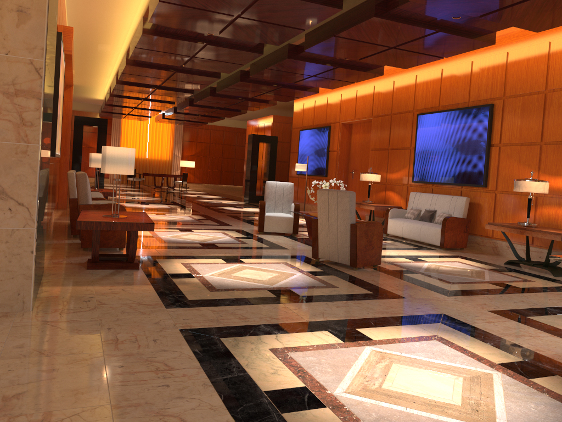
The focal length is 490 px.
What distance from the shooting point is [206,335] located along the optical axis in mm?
3249

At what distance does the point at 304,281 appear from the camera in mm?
5142

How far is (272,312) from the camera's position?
12.7ft

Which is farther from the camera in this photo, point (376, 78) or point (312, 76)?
point (376, 78)

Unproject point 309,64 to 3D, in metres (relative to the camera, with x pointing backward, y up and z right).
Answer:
(-9.48, 2.47, 0.56)

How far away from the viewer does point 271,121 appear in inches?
787

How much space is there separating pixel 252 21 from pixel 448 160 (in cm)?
467

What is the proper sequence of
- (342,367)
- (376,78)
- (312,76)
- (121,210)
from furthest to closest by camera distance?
(376,78)
(312,76)
(121,210)
(342,367)

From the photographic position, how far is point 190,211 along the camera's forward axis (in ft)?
40.7

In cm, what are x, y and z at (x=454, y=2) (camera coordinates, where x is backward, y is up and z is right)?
(-577, 224, 205)

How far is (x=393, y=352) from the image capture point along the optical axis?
10.4ft

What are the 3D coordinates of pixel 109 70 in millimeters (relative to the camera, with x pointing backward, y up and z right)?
(-16195, 4040, -5711)

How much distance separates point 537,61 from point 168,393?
25.1 feet

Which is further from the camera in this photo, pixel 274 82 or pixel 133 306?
pixel 274 82

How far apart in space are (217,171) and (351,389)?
26807 mm

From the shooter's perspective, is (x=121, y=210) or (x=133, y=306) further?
(x=121, y=210)

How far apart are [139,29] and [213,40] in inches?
52.0

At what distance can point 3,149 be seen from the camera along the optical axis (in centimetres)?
337

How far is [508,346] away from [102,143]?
14380 mm

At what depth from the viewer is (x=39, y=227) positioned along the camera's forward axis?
3757 mm

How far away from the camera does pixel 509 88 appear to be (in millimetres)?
8162

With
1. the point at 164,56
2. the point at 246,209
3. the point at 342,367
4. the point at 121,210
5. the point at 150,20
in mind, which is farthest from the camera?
the point at 246,209

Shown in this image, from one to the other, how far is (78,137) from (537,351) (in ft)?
48.1
